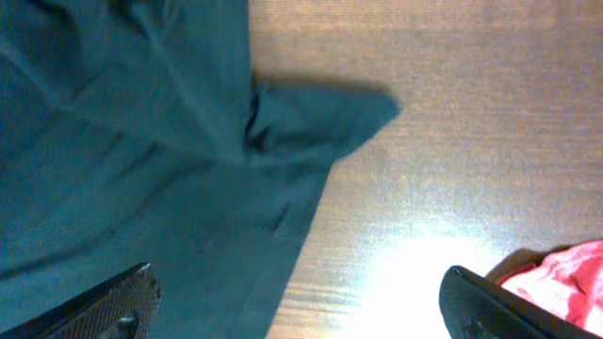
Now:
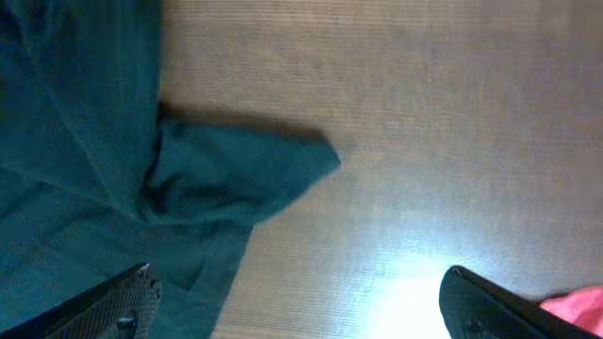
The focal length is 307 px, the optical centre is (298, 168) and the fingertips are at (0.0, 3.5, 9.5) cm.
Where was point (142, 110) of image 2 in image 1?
[240, 70]
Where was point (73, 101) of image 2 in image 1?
[189, 69]
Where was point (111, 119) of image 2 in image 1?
[218, 78]
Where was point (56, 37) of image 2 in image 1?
[172, 27]
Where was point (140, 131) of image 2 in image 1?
[240, 88]
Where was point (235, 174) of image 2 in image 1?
[317, 122]
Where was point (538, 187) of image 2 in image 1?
[539, 154]
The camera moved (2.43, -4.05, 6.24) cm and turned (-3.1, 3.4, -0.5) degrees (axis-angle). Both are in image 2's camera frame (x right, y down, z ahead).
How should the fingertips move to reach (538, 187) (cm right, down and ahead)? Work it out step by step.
In image 1: (539, 154)
Lens distortion: small
Corrected for the turn = (539, 154) rotated by (3.1, -3.4, 0.5) degrees = (512, 140)
Disparity in y = 140 - 187 = -47 px
Pixels from centre = 140 - 168 = -28 px
Depth = (focal length * move down - pixels from centre * move ahead) / disparity = (307 * (-4.05) - (-28) * 6.24) / (-47) = (-1243.35 - (-174.72)) / (-47) = -1068.63 / (-47) = 22.7 cm
Right of the camera ~ 18.0 cm
Down from the camera ~ 1.4 cm
From the fingertips = (right, down, depth) - fingertips = (18.0, 1.4, 22.7) - (0.0, 3.5, 9.5) = (18.0, -2.1, 13.2) cm
Would the fingertips close on that exact spot? no
